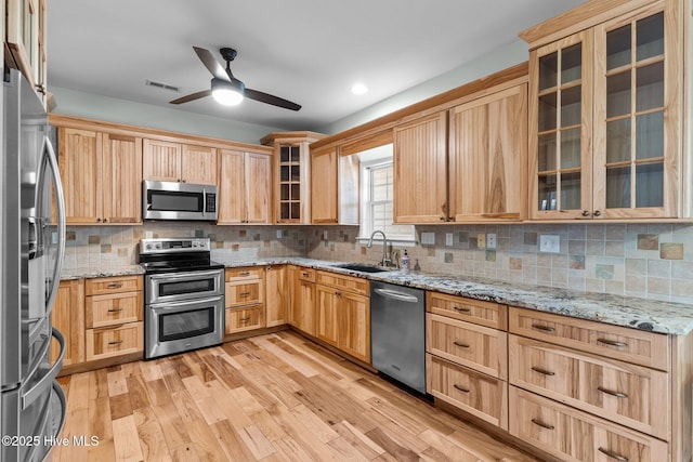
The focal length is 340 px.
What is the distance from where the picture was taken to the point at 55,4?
6.87ft

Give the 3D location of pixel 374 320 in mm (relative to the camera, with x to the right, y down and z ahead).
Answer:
(232, 757, 2875)

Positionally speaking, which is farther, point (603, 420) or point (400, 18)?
point (400, 18)

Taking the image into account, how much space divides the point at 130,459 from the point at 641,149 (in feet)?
10.3

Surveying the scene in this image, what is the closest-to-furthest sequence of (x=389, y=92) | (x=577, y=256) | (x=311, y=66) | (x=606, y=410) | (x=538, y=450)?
1. (x=606, y=410)
2. (x=538, y=450)
3. (x=577, y=256)
4. (x=311, y=66)
5. (x=389, y=92)

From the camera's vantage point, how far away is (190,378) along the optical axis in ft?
9.46

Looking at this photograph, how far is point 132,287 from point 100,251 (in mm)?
693

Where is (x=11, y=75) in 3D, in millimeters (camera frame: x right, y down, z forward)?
(-885, -412, 902)

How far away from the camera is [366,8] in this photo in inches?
84.5

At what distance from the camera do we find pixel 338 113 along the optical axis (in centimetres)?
413

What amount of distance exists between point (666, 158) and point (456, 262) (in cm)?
155

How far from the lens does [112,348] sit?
10.1 ft

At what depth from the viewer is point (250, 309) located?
3.88 m

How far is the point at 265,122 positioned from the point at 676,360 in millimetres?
4395

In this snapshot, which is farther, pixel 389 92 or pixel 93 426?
pixel 389 92

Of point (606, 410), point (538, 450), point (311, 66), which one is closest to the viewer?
point (606, 410)

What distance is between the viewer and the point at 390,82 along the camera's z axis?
3.24m

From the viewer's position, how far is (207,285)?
3578 mm

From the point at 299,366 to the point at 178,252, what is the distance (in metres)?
1.88

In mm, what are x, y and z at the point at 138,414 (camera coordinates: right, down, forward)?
(-1415, 1250, 2318)

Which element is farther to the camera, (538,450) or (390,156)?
(390,156)

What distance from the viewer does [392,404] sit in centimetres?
246

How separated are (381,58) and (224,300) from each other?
9.33 ft
